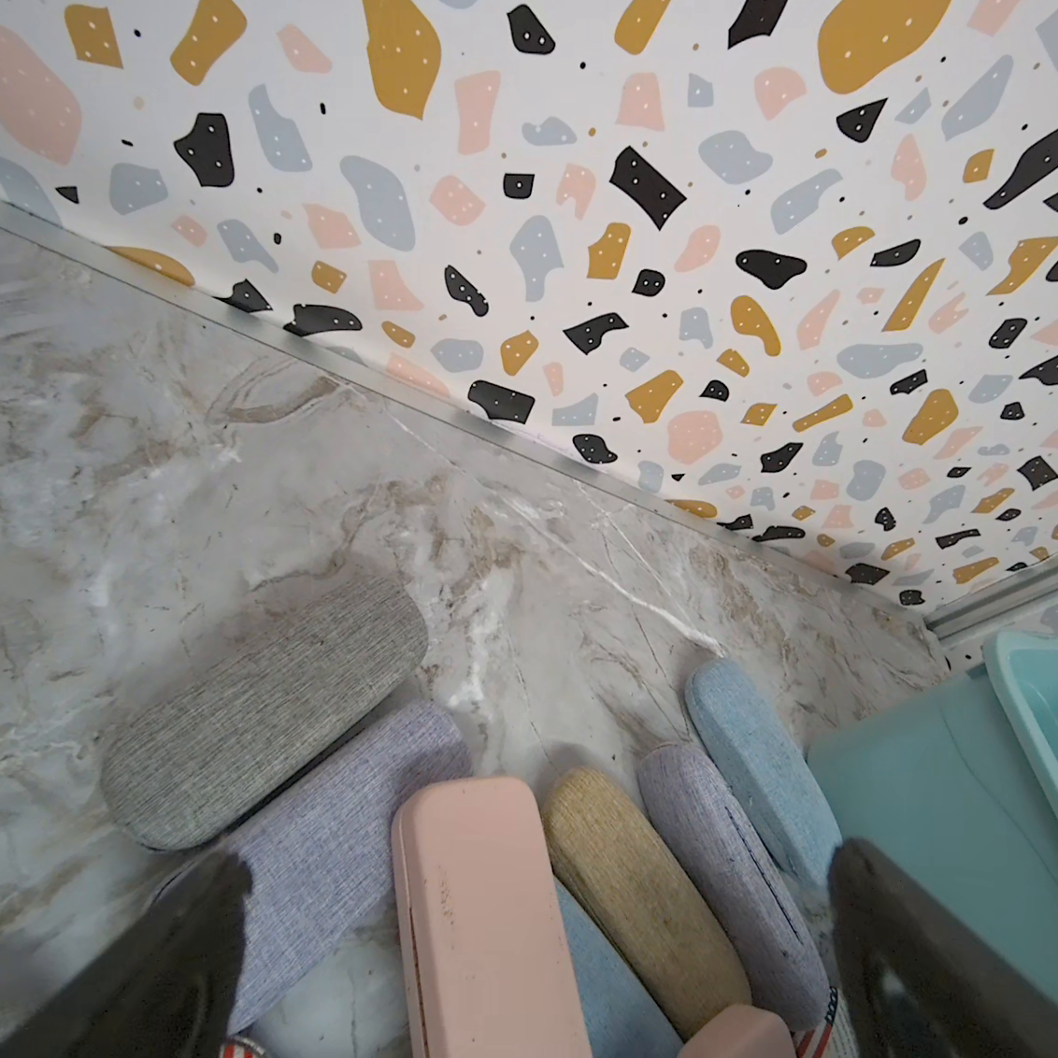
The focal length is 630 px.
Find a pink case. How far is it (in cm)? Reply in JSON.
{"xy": [485, 952], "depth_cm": 25.9}
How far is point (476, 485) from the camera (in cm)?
46.1
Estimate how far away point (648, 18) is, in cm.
31.8
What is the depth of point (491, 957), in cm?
26.0
